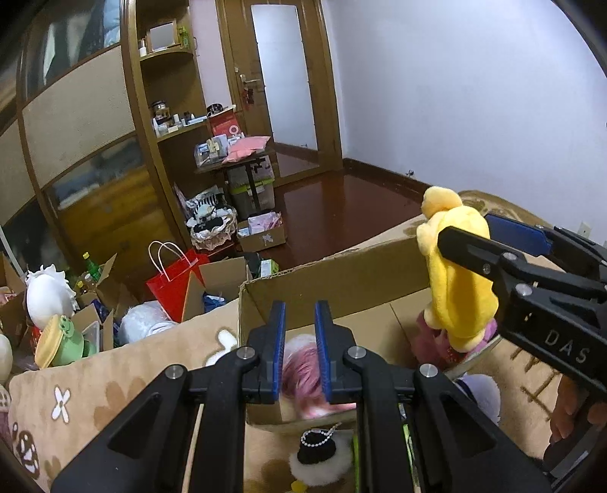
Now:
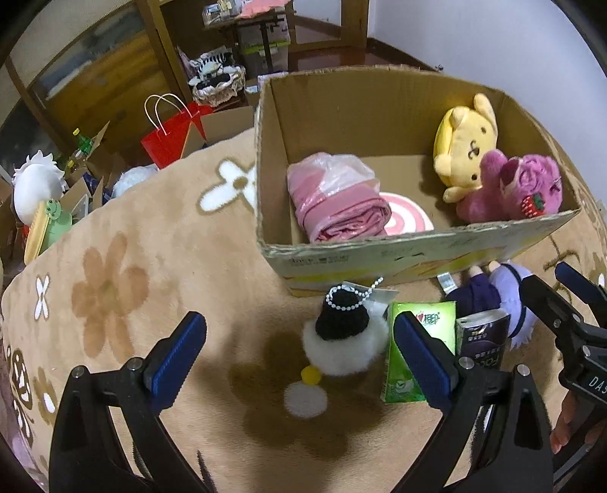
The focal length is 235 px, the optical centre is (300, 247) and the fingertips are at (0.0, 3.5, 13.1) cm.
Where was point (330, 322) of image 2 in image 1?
[306, 454]
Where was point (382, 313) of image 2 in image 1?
[346, 443]
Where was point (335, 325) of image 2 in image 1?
[310, 455]
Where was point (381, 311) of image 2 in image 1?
[344, 442]
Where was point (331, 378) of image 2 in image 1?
[313, 487]
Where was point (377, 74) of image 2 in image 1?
[328, 264]
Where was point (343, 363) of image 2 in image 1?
[318, 477]
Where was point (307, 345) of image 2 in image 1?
[293, 468]
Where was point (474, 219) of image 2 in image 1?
[420, 359]
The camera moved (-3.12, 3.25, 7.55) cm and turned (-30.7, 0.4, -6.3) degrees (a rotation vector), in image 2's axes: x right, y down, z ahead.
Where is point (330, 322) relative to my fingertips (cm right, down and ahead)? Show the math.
Match in image 1: (306, 454)
Lens distortion: too large to triangulate
Depth by eye ~ 14.7 cm
Right of the camera ~ 2.0 cm
Down from the camera ~ 4.9 cm
Offset = (right, down, depth) - fingertips = (2.0, 4.9, 14.7) - (0.0, 3.5, 13.1) = (2.0, 1.4, 1.6) cm
Would the fingertips close on that exact spot? maybe
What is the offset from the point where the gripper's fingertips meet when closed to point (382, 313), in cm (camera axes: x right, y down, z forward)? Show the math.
Match in image 1: (346, 443)
Lens distortion: significant, but it mostly cancels in the depth
Without the rotation = (346, 443) rotated by (30.7, -0.4, 6.3) degrees = (323, 288)
Shift in x = 323 - 382 = -59 px
Pixels from centre = 323 - 300 = 23 px
Depth = (focal length * move right - pixels from centre * move ahead) / shift = (235 * (-3.12) - 23 * 7.55) / (-59) = (-733.2 - 173.65) / (-59) = -906.85 / (-59) = 15.4 cm
Right of the camera ~ 5.8 cm
Down from the camera ~ 4.7 cm
Offset = (right, down, depth) - fingertips = (5.8, 4.7, 15.4) - (0.0, 3.5, 13.1) = (5.8, 1.2, 2.3) cm
Would the fingertips close on that exact spot? no
